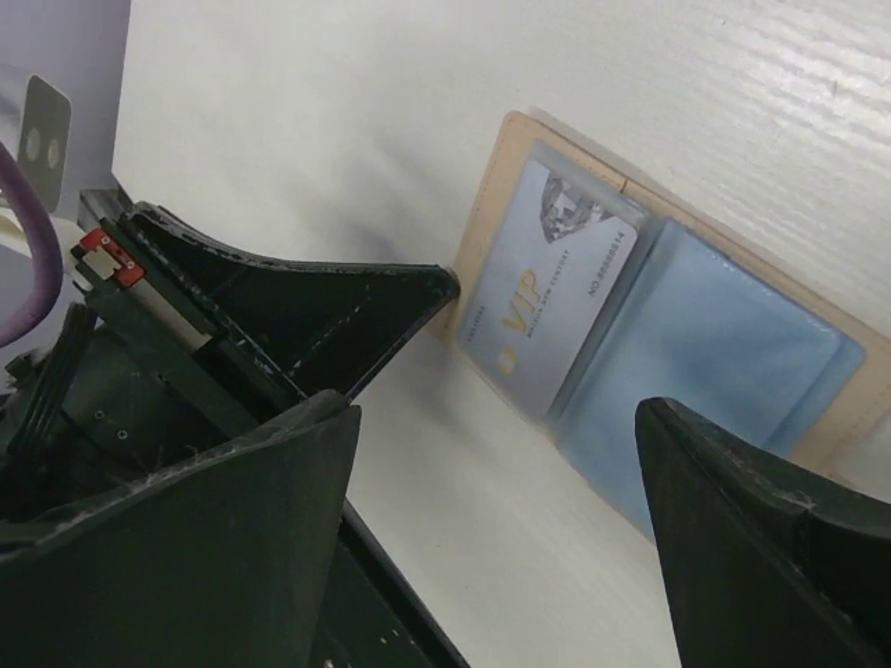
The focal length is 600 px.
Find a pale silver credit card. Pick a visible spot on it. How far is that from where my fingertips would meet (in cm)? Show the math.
Where the fingertips would meet: pixel (494, 405), depth ~ 14.9 cm
Pale silver credit card: pixel (564, 242), depth ~ 22.8 cm
Forward = object depth - fingertip depth = 22.8 - 14.9 = 7.9 cm
Right of the fingertips ~ 2.5 cm
Down from the fingertips ~ -5.2 cm
Straight-line distance = sqrt(forward**2 + right**2 + down**2) = sqrt(7.9**2 + 2.5**2 + (-5.2)**2) = 9.8 cm
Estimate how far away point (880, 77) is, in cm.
15.8
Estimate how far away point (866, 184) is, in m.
0.163
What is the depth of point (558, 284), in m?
0.231
